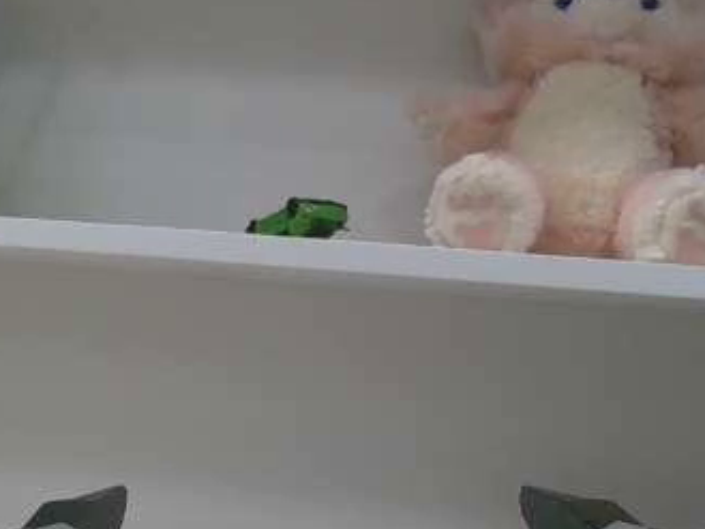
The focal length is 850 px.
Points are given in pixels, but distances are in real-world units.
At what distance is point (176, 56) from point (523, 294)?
377 mm

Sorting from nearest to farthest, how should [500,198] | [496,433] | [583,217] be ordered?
[500,198], [583,217], [496,433]

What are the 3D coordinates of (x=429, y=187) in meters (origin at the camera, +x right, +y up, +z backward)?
(0.064, 0.065, -0.728)

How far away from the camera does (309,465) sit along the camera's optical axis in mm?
717

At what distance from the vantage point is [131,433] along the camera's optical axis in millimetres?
725

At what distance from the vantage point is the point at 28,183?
0.74 m

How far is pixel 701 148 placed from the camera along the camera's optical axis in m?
0.60

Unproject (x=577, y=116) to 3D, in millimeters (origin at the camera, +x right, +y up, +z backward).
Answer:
(152, 100, -597)

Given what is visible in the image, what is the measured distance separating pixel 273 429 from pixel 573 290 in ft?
1.06

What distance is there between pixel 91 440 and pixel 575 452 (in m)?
0.42

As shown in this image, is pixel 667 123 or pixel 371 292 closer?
pixel 667 123

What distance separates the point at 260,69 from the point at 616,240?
1.137 feet

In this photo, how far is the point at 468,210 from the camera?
1.715 feet

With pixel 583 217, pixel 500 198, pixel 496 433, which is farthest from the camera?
pixel 496 433

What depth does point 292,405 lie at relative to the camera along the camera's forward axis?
0.72 meters

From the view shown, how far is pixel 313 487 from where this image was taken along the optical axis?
0.71 meters

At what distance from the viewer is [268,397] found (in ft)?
2.37

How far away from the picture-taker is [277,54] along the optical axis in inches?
29.20

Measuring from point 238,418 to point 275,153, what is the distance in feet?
0.77

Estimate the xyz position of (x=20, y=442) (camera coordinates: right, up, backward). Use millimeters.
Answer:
(-300, -160, -728)

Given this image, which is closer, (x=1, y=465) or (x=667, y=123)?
(x=667, y=123)

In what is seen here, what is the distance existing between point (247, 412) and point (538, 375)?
24.9 centimetres
